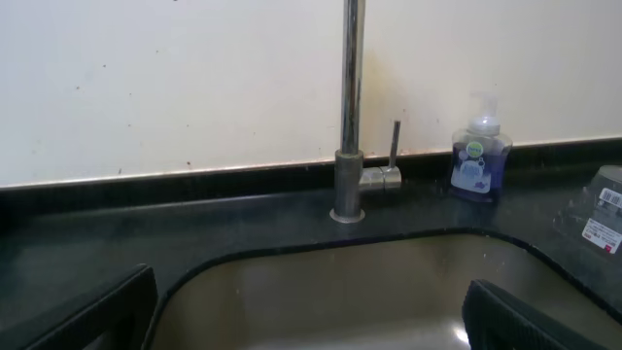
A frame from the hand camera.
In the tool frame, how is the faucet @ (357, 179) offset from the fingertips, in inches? Right: 2 in; down: 5 in; forward: 11 in
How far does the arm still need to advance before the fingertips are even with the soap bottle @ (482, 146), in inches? 14 in
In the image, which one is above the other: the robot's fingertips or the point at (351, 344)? The robot's fingertips
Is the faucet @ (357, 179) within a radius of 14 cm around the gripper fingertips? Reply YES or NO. NO
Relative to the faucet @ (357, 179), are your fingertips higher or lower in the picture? Lower
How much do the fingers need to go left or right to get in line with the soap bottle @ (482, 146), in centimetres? Right: 24 cm
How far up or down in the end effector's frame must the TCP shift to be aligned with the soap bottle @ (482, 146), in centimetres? Down: 10 cm
